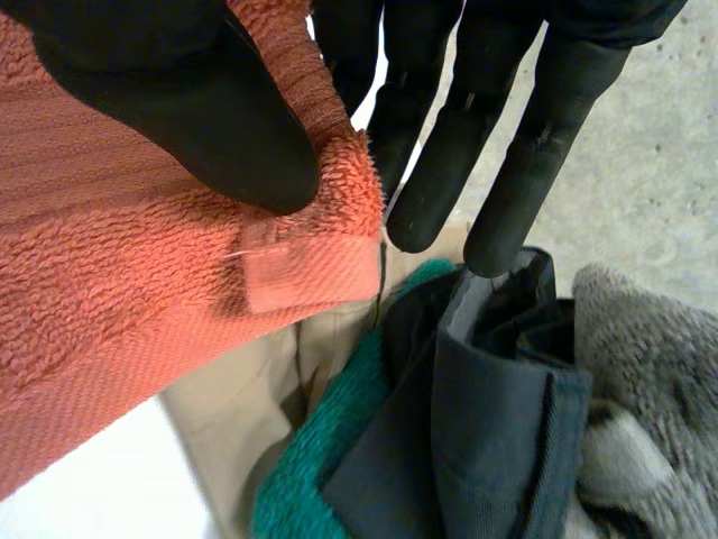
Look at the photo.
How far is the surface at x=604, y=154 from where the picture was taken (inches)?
Somewhere near 19.3 inches.
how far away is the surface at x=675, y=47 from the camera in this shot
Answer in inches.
It's 17.1 inches away.
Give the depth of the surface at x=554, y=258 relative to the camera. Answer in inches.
Looks like 21.7 inches.
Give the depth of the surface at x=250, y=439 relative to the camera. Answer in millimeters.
It's about 161 millimeters away.
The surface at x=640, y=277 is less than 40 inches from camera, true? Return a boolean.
true
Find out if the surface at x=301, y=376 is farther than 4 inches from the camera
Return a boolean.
true
